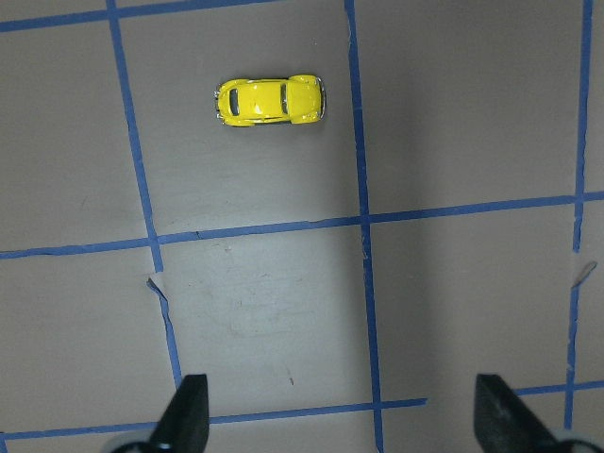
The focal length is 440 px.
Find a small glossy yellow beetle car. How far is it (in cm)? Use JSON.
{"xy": [294, 99], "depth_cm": 43.8}
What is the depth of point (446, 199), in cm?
49.2
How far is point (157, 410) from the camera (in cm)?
55.0
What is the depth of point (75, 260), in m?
0.505
